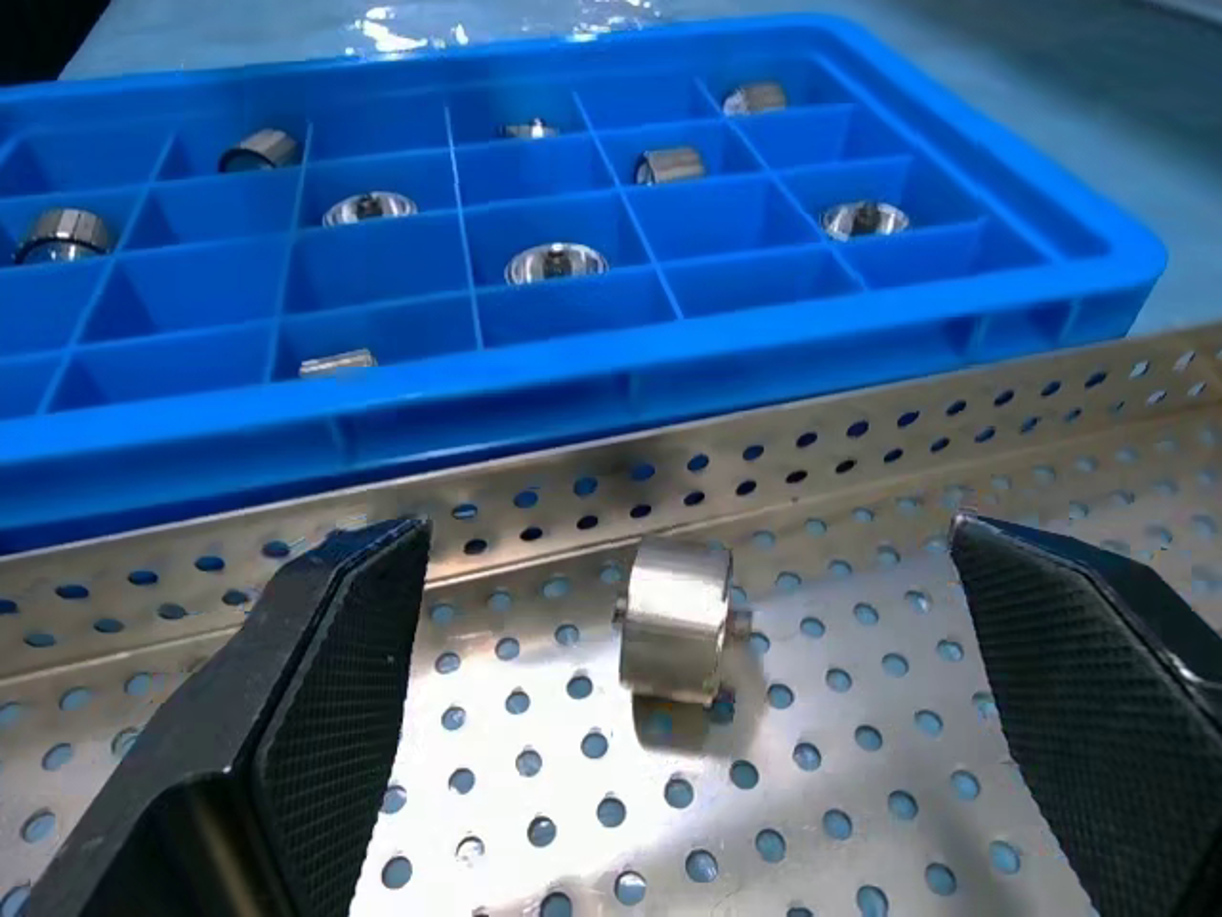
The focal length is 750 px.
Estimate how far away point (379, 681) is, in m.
0.08
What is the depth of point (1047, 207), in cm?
22.3
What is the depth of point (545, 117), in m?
0.33
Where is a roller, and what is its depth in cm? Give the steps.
Pixel: (676, 618)
Edge pixels: (672, 699), (692, 543)
Span in pixels = √((692 − 672)² + (699 − 543)²) = 157 px
Actual span ≈ 3.4 cm
Depth = focal length × actual span ÷ span in pixels = 750 × 3.4 ÷ 157 = 16.2 cm
